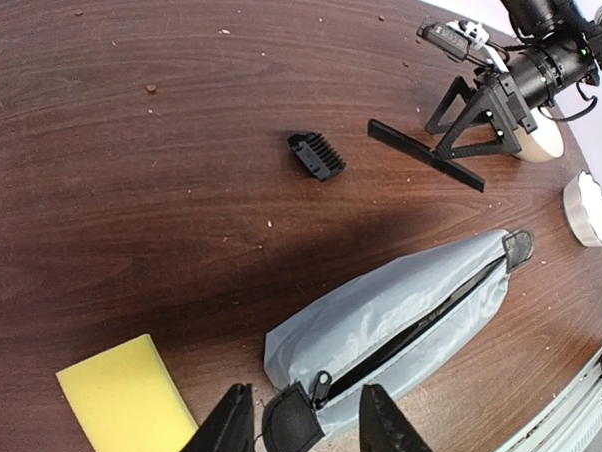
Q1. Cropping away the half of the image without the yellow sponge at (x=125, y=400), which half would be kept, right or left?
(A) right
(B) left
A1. (B) left

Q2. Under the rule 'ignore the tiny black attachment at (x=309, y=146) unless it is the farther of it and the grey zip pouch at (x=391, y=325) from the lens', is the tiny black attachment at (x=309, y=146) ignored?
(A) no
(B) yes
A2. (A) no

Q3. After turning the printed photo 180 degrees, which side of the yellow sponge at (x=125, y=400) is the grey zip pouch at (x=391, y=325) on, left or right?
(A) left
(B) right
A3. (A) left

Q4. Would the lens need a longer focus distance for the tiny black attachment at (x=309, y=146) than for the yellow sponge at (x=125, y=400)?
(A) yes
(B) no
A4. (A) yes

